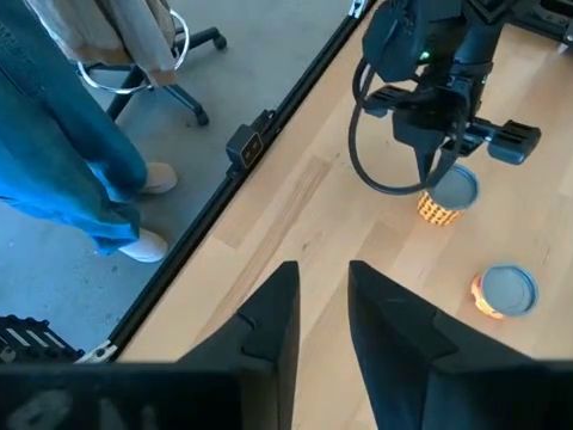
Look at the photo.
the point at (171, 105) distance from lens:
1.585 m.
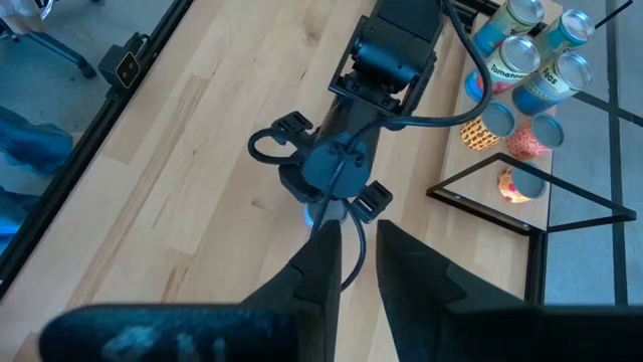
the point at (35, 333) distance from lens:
0.395 m.
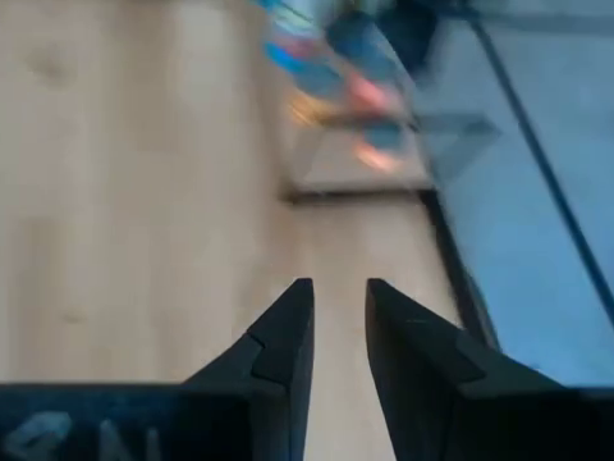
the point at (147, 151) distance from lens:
0.539 m.
